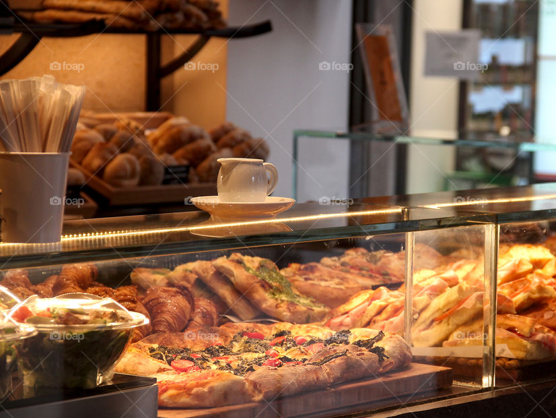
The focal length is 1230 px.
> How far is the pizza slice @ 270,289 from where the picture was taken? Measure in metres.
Estimated at 1.68 metres.
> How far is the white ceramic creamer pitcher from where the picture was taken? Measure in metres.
Estimated at 1.72 metres.
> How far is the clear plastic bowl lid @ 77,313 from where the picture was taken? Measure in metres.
Estimated at 1.49 metres.
